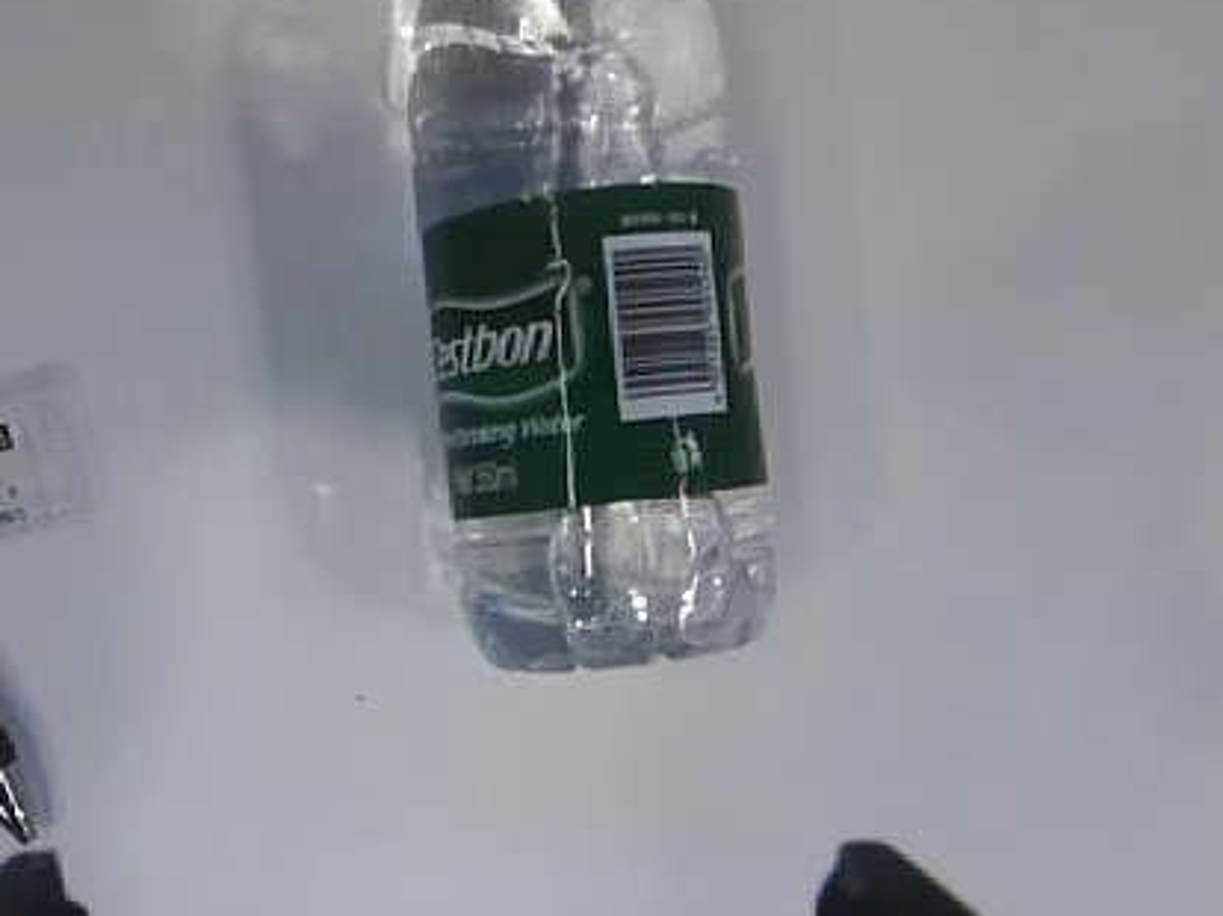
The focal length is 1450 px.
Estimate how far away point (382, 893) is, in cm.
30.7
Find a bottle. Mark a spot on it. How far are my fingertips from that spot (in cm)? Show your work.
Where the fingertips would meet: at (440, 888), depth ≈ 12.1 cm
Bottle: at (577, 199), depth ≈ 24.6 cm
Forward = object depth - fingertip depth = 24.6 - 12.1 = 12.5 cm
Right of the fingertips ≈ 2.2 cm
Down from the fingertips ≈ -9.1 cm
Straight-line distance = √(forward² + right² + down²) = √(12.5² + 2.2² + (-9.1)²) = 15.6 cm
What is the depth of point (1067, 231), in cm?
31.3
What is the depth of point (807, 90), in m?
0.306
